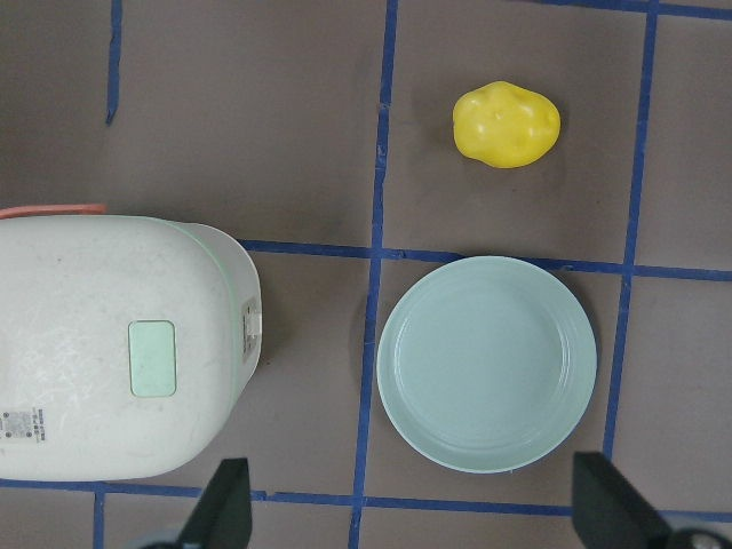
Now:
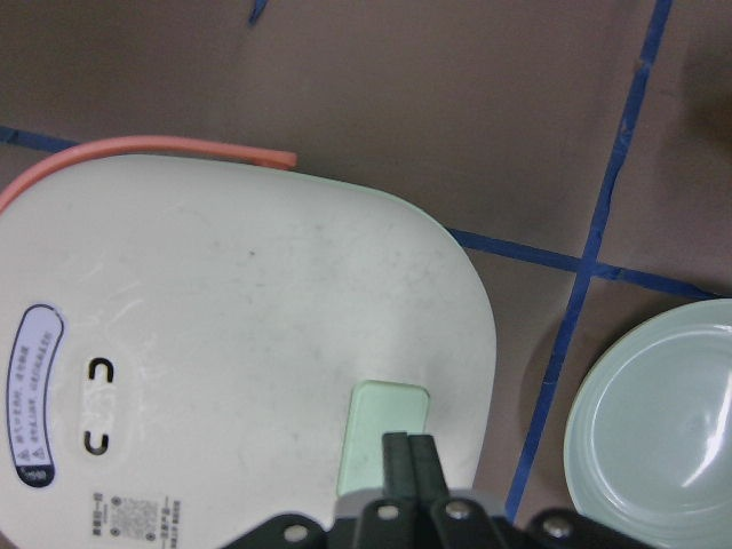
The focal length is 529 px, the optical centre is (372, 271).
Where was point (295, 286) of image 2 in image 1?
[85, 274]
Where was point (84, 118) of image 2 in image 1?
[3, 207]
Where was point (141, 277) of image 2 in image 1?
[1, 282]
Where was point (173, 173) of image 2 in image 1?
[15, 224]
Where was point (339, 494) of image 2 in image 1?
[132, 391]
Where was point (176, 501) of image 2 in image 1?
[40, 409]
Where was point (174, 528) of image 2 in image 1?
[41, 427]
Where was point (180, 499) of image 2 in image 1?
[41, 407]
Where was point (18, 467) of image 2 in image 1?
out of view
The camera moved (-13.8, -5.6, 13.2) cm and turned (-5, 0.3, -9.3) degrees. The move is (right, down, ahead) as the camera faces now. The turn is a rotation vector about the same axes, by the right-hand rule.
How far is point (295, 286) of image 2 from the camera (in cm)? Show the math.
Same point in image 1: (85, 274)
Lens distortion: small
With the camera's turn undone = (85, 274) rotated by (5, -0.3, 9.3) degrees = (86, 181)
Disparity in x = 86 - 295 = -209 px
Pixels from centre = 86 - 372 = -286 px
Depth = (focal length · move right - pixels from centre · move ahead) / disparity = (529 · (-13.8) - (-286) · 13.2) / (-209) = (-7300.2 - (-3775.2)) / (-209) = -3525 / (-209) = 16.9 cm
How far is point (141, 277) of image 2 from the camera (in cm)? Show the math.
Same point in image 1: (1, 282)
Lens distortion: small
With the camera's turn undone = (1, 282) rotated by (5, -0.3, 9.3) degrees = (1, 175)
Disparity in x = 1 - 141 = -140 px
Pixels from centre = 1 - 372 = -371 px
Depth = (focal length · move right - pixels from centre · move ahead) / disparity = (529 · (-13.8) - (-371) · 13.2) / (-140) = (-7300.2 - (-4897.2)) / (-140) = -2403 / (-140) = 17.2 cm
